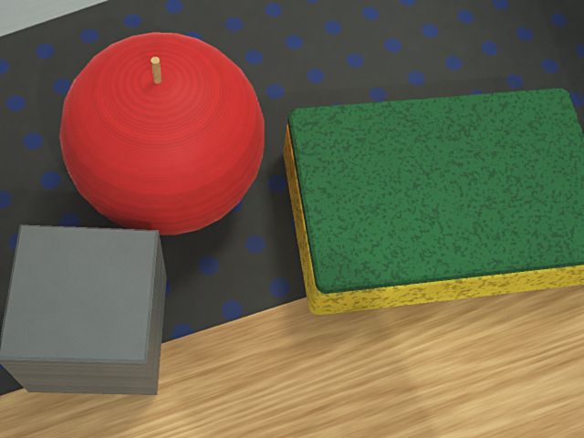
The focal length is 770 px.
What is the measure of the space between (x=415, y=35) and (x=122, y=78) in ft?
0.490

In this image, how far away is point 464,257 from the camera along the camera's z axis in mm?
260

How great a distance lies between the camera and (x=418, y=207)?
26.7 cm

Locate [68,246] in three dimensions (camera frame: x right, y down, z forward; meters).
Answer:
(-0.068, 0.009, 0.236)

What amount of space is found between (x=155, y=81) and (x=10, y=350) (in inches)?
3.57

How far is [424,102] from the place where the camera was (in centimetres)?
28.6

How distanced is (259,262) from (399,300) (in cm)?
5.3

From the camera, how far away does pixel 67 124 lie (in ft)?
0.812

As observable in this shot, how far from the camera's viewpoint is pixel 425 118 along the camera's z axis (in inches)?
11.15

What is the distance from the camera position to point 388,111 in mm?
283

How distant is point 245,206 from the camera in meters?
0.295

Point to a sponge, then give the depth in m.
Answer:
[436,198], 0.269 m

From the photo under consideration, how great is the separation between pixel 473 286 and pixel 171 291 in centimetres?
10.8

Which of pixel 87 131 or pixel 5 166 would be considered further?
pixel 5 166

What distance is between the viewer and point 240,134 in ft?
0.812

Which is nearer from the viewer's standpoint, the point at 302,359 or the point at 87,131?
the point at 87,131

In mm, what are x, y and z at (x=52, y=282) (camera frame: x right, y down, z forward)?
(-72, 19, 230)

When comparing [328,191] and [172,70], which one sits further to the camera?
[328,191]
